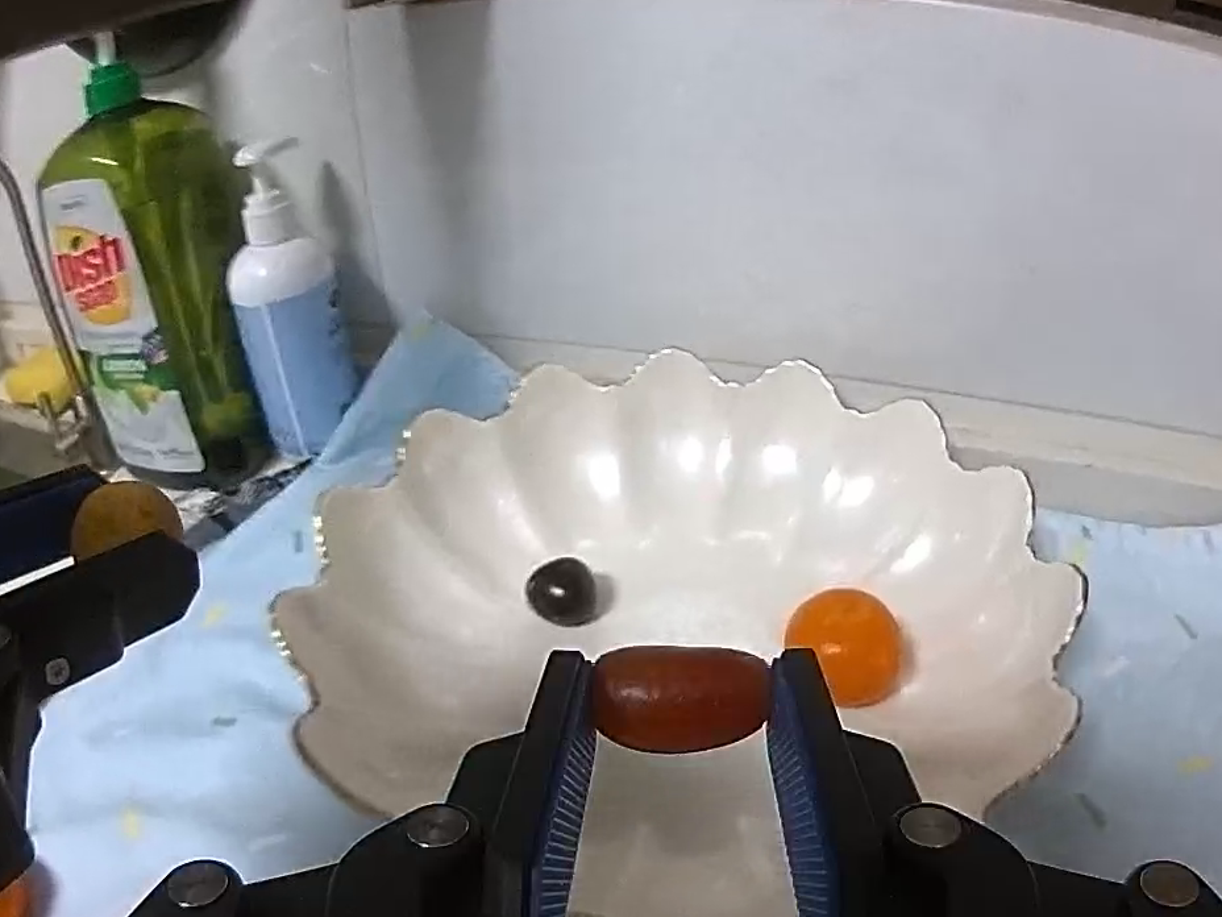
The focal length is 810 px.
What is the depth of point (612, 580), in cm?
35.2
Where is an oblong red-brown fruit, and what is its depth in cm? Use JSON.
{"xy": [651, 697], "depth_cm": 11.6}
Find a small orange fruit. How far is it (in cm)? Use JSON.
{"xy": [855, 638], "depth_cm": 27.9}
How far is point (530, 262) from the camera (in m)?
0.405
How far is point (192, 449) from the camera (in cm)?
40.2
